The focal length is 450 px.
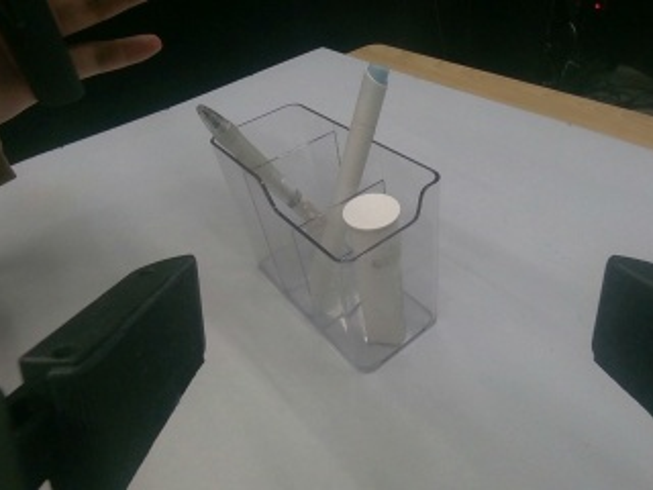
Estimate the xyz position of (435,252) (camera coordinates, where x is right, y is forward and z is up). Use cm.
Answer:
(5.6, 22.3, -0.4)

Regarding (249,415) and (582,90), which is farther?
(582,90)

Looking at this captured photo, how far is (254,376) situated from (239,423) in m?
0.028

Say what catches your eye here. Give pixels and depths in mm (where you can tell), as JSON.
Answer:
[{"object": "clear pen", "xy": [249, 156]}, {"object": "slim white pen", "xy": [362, 143], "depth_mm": 232}, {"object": "thick white marker", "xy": [374, 254], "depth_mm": 194}]

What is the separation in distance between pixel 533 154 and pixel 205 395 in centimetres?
32.6

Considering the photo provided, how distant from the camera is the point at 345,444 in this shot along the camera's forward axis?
21.7cm

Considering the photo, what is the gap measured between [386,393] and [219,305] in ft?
0.424

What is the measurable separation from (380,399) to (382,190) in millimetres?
111

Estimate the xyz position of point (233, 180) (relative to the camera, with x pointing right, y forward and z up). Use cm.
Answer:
(-5.3, 26.0, 3.7)

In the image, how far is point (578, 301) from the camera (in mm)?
258

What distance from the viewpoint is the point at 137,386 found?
65 millimetres

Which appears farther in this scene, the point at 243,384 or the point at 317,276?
the point at 243,384

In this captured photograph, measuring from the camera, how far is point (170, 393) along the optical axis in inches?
2.95

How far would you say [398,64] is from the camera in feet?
2.070

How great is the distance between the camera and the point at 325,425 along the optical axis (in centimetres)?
22.6

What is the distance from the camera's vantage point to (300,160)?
0.254m

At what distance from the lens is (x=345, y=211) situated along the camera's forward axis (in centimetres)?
21.0

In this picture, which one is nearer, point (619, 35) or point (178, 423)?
point (178, 423)
